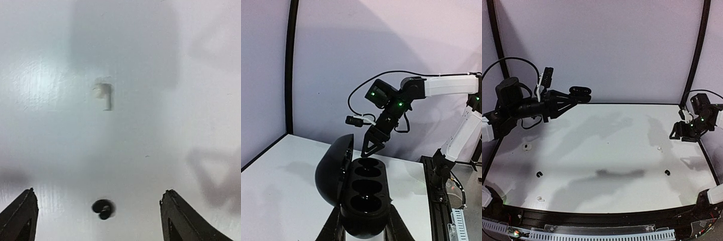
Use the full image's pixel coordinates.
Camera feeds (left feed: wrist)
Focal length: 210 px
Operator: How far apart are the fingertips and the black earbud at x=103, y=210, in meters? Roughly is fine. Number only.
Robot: 0.16
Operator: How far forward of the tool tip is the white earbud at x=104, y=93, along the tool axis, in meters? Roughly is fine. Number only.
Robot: 0.15
